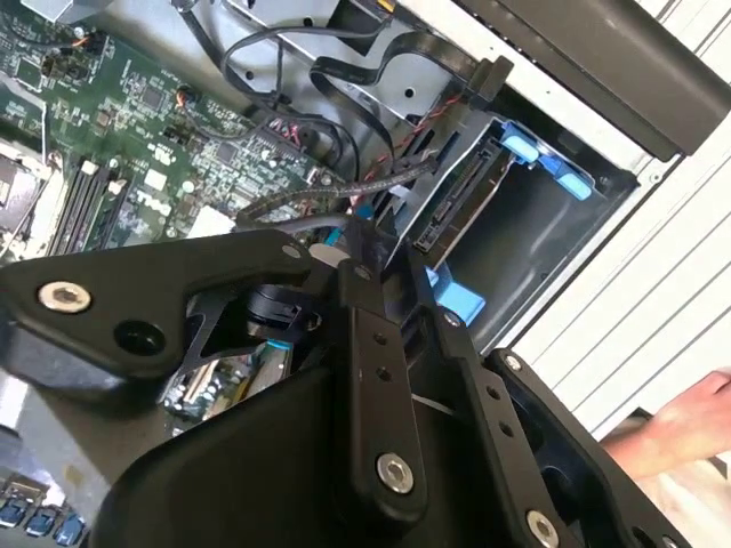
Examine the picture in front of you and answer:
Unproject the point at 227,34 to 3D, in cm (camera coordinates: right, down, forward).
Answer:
(-9.3, -16.2, 30.7)

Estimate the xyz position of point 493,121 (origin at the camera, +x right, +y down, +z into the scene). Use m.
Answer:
(0.056, -0.065, 0.195)

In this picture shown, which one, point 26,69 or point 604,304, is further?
point 604,304

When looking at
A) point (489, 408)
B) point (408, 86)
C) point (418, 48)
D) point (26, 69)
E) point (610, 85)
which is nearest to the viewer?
point (489, 408)

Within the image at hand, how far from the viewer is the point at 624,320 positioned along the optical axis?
0.42 m

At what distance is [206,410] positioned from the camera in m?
0.42

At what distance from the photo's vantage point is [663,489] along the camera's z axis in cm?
64.1

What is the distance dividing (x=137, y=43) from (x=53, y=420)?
0.32 m

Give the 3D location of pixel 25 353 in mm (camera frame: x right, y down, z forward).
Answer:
(-47, 11, 62)

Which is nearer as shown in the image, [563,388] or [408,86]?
[408,86]

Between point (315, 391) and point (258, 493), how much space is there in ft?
0.08

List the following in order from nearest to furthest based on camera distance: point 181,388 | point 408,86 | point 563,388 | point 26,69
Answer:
point 408,86 → point 26,69 → point 181,388 → point 563,388

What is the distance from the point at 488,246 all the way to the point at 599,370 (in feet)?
0.80

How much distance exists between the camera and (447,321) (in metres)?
0.12

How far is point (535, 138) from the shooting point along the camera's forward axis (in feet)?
0.64

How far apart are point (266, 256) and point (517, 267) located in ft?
0.59

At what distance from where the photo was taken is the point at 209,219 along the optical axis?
1.132 feet

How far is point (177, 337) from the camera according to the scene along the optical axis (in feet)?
0.23

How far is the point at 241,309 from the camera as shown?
0.10 metres

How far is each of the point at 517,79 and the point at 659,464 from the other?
0.64 m

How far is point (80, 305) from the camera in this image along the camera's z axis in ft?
0.22

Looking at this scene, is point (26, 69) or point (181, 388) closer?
point (26, 69)

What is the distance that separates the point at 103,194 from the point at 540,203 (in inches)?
11.58
